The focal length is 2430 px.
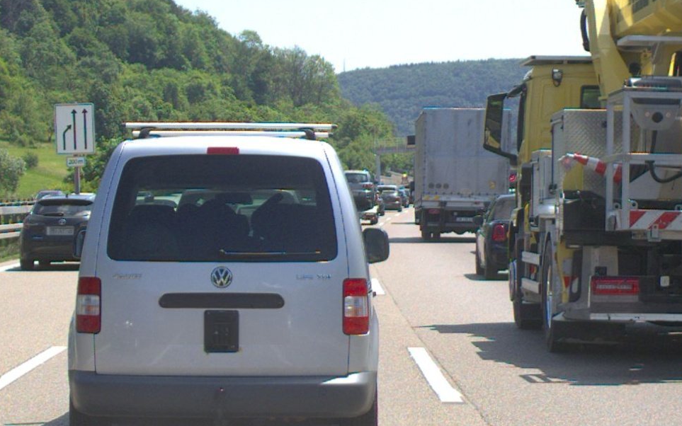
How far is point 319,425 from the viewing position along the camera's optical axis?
42.6 ft

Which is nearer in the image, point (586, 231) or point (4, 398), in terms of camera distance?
point (4, 398)

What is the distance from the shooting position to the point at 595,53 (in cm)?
2595

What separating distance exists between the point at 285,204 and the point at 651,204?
666cm

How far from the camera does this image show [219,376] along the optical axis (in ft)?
42.1

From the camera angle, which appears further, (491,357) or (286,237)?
(491,357)

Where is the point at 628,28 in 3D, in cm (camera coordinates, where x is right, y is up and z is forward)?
(297, 189, 2512)

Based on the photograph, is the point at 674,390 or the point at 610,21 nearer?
the point at 674,390

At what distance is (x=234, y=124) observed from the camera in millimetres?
13776

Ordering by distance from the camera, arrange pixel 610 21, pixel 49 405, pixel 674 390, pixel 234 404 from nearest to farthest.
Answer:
pixel 234 404
pixel 49 405
pixel 674 390
pixel 610 21

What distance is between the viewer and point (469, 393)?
17856 mm

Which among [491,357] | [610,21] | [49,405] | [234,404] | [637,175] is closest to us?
[234,404]

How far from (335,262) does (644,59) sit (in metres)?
12.4

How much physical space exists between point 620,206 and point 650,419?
16.4ft

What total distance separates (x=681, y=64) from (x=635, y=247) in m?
1.66

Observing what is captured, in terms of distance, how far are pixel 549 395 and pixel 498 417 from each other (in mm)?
1867

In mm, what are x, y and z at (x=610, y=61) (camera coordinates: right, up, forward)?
(2960, 1651, 26685)

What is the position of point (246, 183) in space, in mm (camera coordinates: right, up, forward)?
(-578, 178, 14927)

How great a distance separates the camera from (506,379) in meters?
19.2

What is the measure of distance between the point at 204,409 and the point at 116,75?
6499cm

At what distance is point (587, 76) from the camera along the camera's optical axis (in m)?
26.0

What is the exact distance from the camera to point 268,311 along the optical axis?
12839 mm

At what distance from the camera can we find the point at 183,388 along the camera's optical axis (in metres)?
12.8
